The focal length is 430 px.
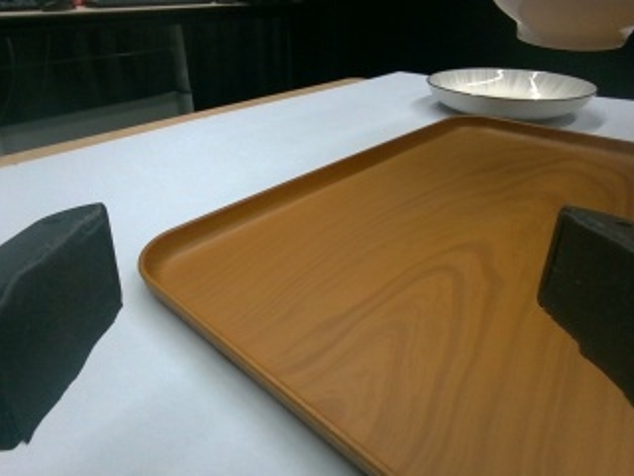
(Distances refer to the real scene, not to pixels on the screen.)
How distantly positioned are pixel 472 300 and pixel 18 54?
1.495 m

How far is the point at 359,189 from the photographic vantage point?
0.312 m

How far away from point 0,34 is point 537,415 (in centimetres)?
119.6

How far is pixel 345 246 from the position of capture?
0.244 metres

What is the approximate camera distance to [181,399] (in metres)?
0.154

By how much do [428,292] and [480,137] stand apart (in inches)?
10.23

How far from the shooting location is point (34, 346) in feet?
0.204

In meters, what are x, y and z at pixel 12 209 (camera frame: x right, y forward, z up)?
(-0.210, 0.288, 0.020)

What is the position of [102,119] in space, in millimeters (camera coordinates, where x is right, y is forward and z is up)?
(-702, 1373, 385)

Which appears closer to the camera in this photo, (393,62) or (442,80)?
(442,80)

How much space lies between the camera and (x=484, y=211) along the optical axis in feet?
0.930

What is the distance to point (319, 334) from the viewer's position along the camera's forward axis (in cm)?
18.3

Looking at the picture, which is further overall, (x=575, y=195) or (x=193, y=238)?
(x=575, y=195)

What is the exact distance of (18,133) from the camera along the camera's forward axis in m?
1.319

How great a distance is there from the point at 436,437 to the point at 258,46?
4.263ft

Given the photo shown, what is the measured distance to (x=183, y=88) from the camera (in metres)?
1.335

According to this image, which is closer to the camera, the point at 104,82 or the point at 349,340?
the point at 349,340
